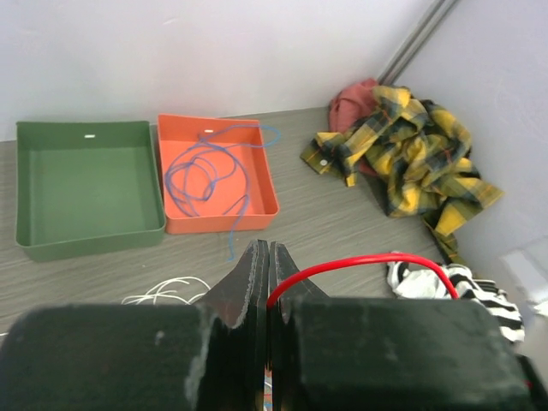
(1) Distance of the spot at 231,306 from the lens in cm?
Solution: 7.6 cm
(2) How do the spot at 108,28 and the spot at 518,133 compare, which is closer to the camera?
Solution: the spot at 108,28
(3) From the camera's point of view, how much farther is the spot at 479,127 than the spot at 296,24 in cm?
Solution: 9.3 cm
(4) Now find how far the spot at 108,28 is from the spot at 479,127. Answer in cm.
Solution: 66.2 cm
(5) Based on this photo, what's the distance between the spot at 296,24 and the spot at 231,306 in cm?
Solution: 59.0 cm
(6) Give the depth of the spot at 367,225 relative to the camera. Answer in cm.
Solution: 68.3 cm
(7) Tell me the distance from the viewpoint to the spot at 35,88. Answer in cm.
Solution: 46.9 cm
